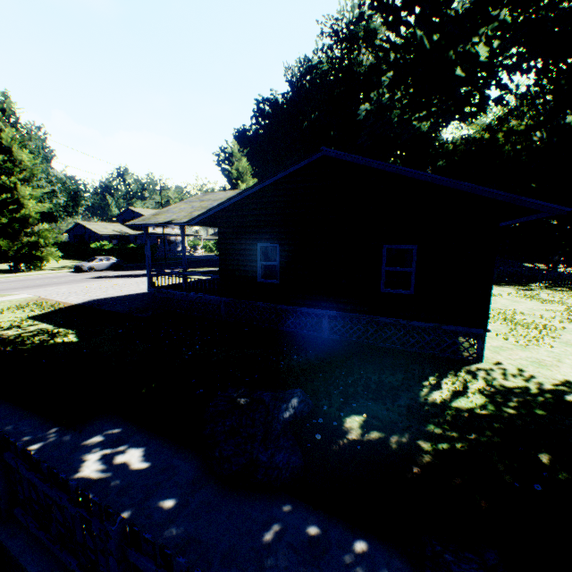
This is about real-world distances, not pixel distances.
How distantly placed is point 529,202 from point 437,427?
6.10m

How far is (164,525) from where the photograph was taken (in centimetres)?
480

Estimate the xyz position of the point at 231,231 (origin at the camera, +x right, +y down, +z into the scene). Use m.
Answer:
(-2.34, -2.34, 12.36)

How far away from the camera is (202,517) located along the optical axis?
4.93 m

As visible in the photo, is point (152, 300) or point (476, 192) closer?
point (476, 192)

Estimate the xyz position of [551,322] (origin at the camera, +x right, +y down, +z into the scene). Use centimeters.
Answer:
(1223, 167, 1316)

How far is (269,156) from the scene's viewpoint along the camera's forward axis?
5300cm

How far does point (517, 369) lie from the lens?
8.38 m

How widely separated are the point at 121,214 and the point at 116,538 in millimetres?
71105

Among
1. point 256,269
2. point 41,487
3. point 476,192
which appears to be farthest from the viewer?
point 256,269

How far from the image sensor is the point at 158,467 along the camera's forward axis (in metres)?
6.00

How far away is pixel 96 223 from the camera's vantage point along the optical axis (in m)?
54.4

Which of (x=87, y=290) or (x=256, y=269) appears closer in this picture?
(x=256, y=269)

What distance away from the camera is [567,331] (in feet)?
39.0

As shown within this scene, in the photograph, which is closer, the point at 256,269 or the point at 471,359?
the point at 471,359

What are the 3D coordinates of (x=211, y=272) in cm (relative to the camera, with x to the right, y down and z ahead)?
(-843, -157, 3231)

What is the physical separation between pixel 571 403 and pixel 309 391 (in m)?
6.07

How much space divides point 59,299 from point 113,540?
19.7m

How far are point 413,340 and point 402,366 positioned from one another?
156 cm

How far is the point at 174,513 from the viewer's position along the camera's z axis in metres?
5.01

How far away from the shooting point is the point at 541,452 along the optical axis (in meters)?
5.11

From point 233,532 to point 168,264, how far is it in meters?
41.4

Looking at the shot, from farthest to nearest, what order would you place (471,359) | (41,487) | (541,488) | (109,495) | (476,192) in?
1. (471,359)
2. (476,192)
3. (109,495)
4. (541,488)
5. (41,487)
